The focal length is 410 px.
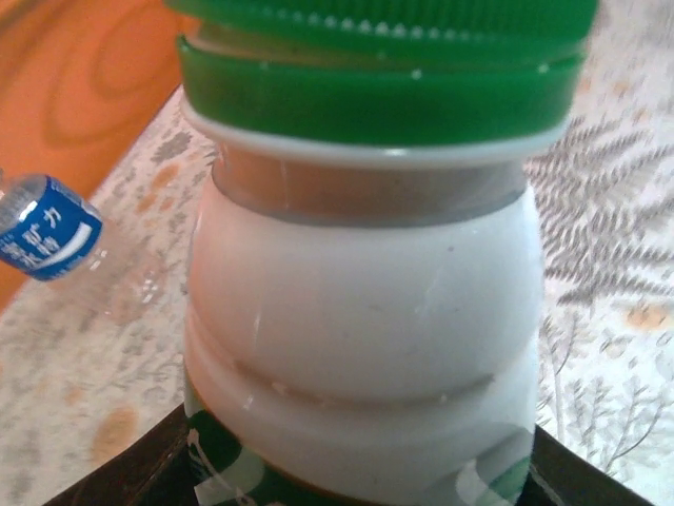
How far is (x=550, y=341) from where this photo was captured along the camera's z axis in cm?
19.9

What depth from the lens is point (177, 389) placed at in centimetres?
27.7

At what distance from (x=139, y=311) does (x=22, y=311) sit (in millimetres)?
183

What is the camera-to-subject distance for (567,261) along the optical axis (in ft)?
0.717

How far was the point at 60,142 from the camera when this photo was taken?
533 mm

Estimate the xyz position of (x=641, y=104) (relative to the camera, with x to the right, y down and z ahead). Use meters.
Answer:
(0.194, -0.094, 0.259)

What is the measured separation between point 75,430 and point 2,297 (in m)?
0.287

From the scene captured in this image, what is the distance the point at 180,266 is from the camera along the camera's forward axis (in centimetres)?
35.7

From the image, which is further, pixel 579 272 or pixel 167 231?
pixel 167 231

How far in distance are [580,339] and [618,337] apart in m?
0.015

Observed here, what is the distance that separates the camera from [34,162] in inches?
19.96

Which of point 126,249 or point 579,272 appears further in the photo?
point 126,249

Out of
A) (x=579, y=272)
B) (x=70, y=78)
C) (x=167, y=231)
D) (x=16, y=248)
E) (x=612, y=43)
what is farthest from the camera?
(x=70, y=78)

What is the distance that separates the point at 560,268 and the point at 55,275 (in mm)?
323

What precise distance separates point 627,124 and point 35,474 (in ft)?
1.501

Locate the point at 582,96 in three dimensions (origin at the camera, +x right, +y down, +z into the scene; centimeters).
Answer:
(17.1, -10.8, 28.3)

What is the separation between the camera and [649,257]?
203 mm

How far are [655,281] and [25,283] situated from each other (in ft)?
1.869

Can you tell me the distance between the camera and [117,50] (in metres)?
0.597

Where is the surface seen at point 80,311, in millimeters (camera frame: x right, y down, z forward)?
(-240, 55, 380)

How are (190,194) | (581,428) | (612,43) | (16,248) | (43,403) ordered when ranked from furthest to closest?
(190,194), (43,403), (612,43), (16,248), (581,428)

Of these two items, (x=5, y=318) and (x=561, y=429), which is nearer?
(x=561, y=429)

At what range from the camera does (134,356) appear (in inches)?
12.33
